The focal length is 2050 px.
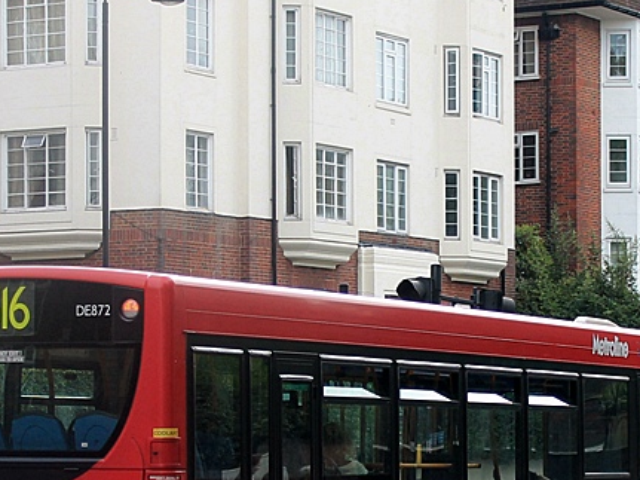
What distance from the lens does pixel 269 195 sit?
40959mm

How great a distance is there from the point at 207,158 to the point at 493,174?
401 inches

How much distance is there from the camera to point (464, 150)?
46422 mm

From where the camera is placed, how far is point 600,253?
53.9m

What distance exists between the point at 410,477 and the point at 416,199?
30545 mm

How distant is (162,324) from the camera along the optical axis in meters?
12.4

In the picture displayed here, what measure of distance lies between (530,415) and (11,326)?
5.56 meters

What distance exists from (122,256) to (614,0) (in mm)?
21629

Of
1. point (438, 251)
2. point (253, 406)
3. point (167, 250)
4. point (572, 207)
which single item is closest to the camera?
point (253, 406)

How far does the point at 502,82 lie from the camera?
159 ft

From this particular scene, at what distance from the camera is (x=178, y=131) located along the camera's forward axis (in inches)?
1532

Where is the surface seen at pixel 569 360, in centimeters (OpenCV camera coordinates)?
(213, 103, 1763)

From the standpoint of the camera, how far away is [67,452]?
12489 millimetres

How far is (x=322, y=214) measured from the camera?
4195cm

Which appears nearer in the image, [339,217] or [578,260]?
[339,217]

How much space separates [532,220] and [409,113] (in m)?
11.0

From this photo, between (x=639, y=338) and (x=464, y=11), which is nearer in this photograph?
(x=639, y=338)

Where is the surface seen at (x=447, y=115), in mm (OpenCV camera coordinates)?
(2861, -2798, 46498)

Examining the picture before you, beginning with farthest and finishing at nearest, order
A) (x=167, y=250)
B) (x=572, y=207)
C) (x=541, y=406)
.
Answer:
(x=572, y=207)
(x=167, y=250)
(x=541, y=406)

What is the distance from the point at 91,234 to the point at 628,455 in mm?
20845

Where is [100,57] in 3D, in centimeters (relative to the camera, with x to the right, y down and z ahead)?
(-415, -345, 3872)

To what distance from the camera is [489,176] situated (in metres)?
47.7
